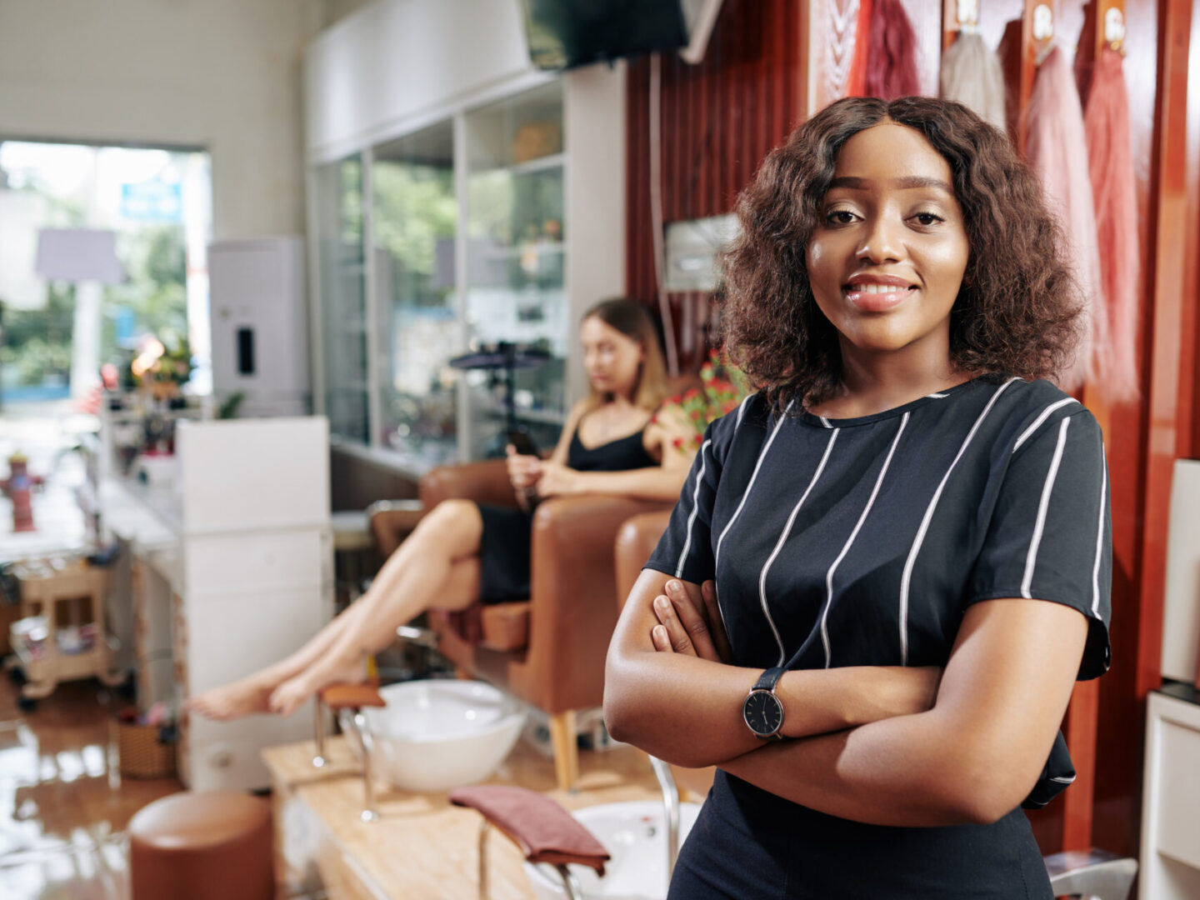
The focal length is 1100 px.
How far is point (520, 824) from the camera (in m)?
1.75
